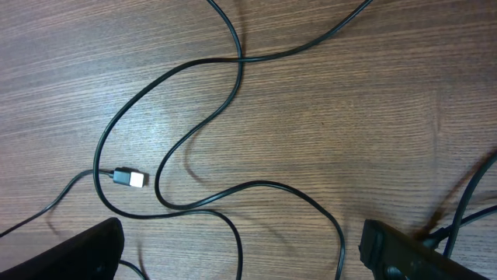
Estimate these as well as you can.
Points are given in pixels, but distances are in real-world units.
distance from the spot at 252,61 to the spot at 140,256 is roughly 209 mm
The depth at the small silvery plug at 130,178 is 233 mm.
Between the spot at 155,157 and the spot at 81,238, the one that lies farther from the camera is the spot at 155,157.
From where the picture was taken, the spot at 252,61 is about 207 mm away.
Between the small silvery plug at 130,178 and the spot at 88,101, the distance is 87 mm.
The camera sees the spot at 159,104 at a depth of 228 mm.
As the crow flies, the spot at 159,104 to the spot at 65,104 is 107 mm.
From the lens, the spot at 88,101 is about 244 mm away.
